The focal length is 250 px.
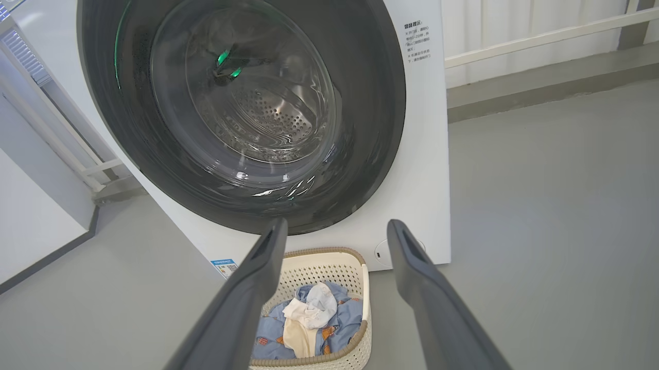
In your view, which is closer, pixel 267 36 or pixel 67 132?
pixel 267 36

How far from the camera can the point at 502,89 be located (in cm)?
101.7

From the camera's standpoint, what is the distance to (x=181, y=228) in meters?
0.544

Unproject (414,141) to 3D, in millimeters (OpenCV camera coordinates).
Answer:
(125, -64, 376)

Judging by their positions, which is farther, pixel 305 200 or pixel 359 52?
pixel 305 200

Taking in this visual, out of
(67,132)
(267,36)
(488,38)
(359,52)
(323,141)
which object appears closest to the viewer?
(359,52)

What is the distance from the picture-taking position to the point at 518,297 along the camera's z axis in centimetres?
45.4

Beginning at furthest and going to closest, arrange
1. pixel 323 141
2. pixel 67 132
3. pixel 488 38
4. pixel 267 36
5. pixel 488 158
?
pixel 67 132, pixel 488 38, pixel 488 158, pixel 323 141, pixel 267 36

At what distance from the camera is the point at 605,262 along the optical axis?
0.449m

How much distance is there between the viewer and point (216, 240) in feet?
1.815

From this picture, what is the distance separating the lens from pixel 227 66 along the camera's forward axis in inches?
15.10

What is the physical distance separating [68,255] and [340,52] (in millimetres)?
1655

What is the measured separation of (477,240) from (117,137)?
72.8 cm

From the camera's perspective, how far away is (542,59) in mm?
1056

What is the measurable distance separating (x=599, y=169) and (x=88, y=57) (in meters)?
1.082

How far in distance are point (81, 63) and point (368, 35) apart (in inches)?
16.28

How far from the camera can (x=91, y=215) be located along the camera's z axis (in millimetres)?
1454

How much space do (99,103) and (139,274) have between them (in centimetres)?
72.8

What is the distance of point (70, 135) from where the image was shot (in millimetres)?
1401

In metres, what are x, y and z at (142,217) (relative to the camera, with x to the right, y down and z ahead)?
(-0.914, 0.161, 1.214)

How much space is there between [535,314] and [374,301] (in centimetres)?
28.5

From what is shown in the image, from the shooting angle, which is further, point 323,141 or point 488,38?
point 488,38

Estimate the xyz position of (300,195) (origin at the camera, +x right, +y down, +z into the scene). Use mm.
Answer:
(-48, 18, 426)
